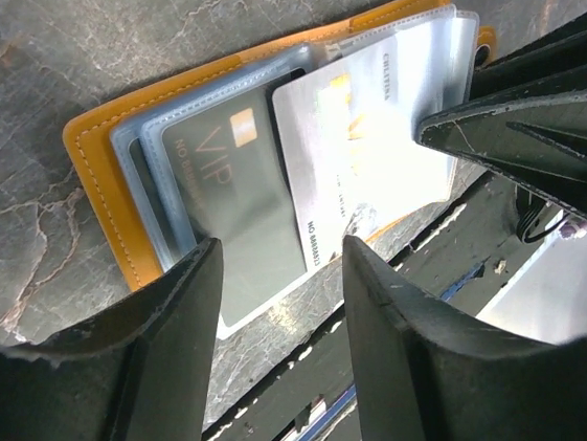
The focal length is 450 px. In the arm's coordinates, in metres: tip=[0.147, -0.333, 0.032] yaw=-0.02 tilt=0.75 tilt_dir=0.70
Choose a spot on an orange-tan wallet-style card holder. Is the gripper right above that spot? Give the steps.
Orange-tan wallet-style card holder: pixel (85, 132)
Going straight down, the gripper lands at: (254, 228)
Offset right in the picture ≈ -0.050 m
Offset up in the picture ≈ 0.043 m
Picture right, in the arm's axes = (cos(yaw), sin(yaw)) = (cos(-0.02), sin(-0.02)) = (1.000, -0.020)
Picture up, in the arm's axes = (-sin(yaw), cos(yaw)) = (0.020, 1.000)
Move = offset right × picture right + offset up × picture up = -0.050 × (1.000, -0.020) + 0.043 × (0.020, 1.000) = (-0.049, 0.044) m
Goal = tip + move = (0.147, -0.333) + (-0.049, 0.044) = (0.098, -0.289) m
Distance to move = √((-0.049)² + 0.044²) = 0.066 m
Lined up (within 0.02 m)? 0.066 ≥ 0.02, so no
